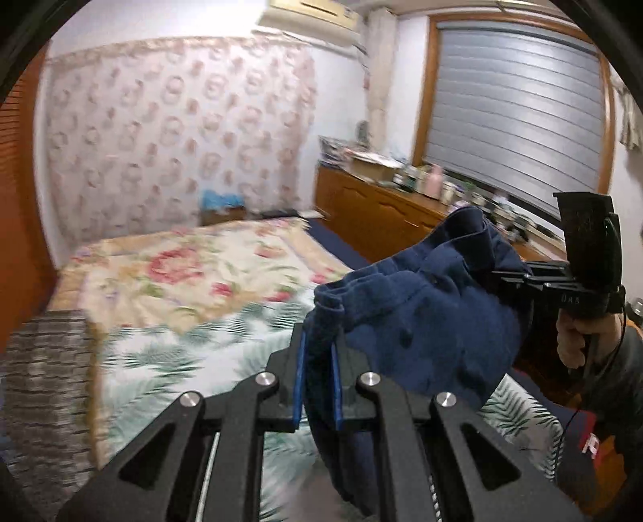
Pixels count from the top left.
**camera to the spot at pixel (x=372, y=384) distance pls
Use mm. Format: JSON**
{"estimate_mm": 74}

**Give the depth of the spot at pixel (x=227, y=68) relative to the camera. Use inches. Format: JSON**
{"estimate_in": 51.3}

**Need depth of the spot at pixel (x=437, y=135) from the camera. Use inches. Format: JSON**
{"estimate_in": 61.5}

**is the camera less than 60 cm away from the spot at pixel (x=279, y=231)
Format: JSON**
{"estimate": false}

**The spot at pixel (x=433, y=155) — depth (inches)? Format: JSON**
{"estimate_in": 65.1}

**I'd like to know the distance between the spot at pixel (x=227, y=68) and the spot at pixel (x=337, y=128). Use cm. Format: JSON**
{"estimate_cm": 116.8}

